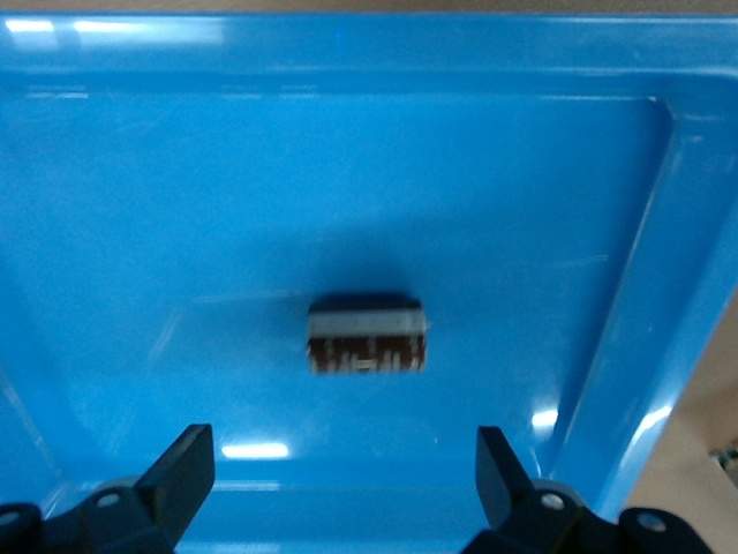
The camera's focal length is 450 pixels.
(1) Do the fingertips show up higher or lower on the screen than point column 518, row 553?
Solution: higher
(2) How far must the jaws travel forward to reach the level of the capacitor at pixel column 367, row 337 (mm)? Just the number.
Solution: 15
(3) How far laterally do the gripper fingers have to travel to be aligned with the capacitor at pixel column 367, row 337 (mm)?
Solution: right: 8
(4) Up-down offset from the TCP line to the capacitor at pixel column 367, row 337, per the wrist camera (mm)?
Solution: up: 39
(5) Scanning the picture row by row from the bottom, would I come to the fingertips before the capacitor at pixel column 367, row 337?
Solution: yes
